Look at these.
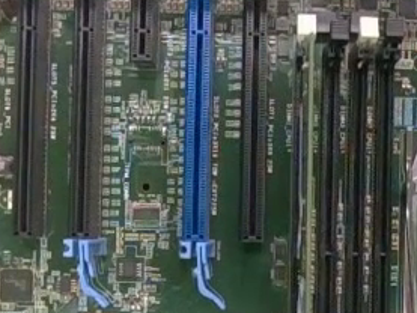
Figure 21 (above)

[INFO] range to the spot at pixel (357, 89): 8.9 inches
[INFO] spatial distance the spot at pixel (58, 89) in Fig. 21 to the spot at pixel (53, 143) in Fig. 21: 0.8 inches
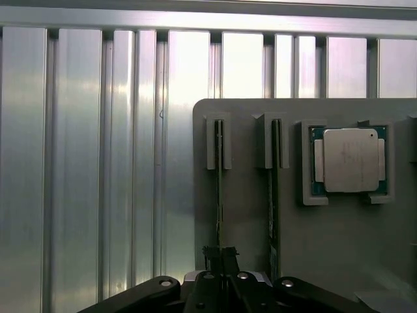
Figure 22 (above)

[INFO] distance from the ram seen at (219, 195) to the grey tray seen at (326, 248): 3.4 inches
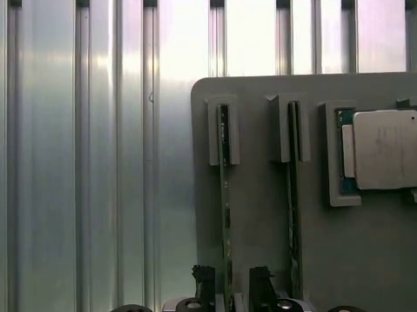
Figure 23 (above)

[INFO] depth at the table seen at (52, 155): 7.8 inches
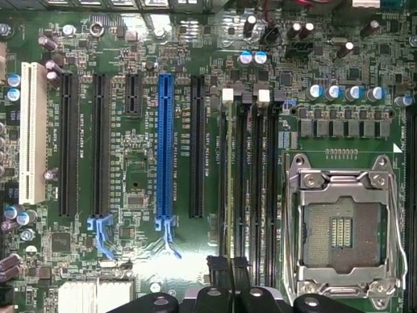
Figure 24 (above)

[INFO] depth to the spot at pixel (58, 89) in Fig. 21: 9.3 inches
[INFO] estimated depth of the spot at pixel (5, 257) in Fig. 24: 8.2 inches
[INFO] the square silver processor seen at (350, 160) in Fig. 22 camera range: 6.7 inches
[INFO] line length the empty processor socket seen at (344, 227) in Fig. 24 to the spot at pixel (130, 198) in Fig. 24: 5.6 inches
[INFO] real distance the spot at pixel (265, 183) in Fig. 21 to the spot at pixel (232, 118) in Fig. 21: 1.1 inches
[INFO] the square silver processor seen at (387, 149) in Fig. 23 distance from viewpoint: 7.1 inches
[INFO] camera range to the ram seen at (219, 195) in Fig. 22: 6.8 inches
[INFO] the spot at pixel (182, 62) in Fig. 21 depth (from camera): 9.2 inches
